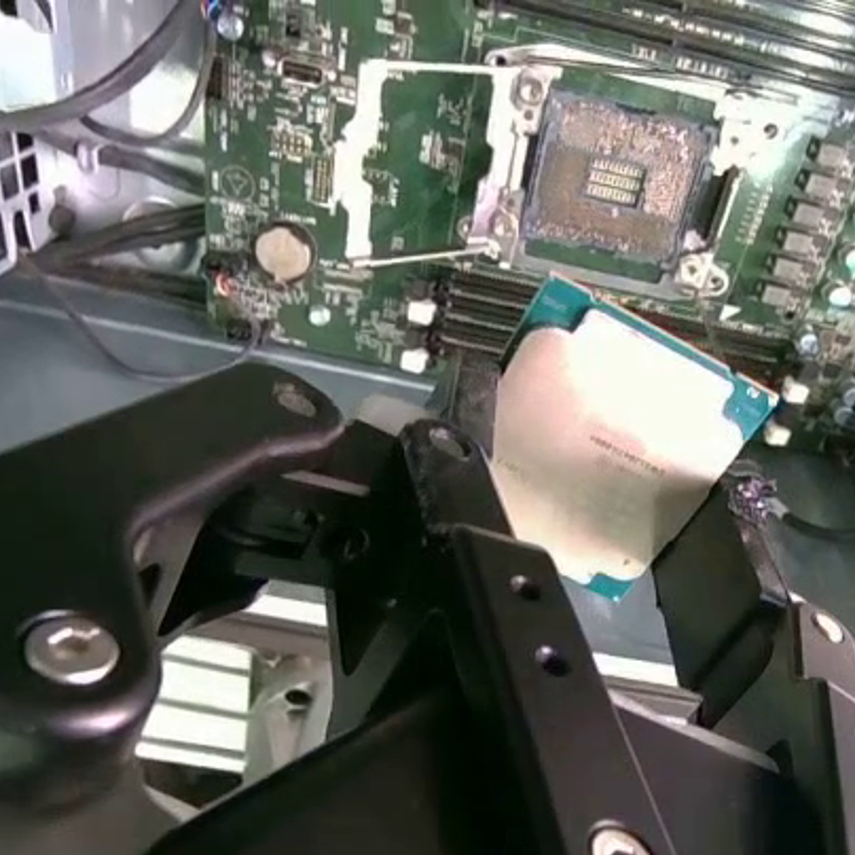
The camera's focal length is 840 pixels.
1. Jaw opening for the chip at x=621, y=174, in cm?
~5.9 cm
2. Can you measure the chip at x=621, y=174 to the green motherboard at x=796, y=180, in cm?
~6.2 cm
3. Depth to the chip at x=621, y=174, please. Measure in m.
~0.291 m
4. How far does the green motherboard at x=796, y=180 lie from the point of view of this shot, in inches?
~11.5 in
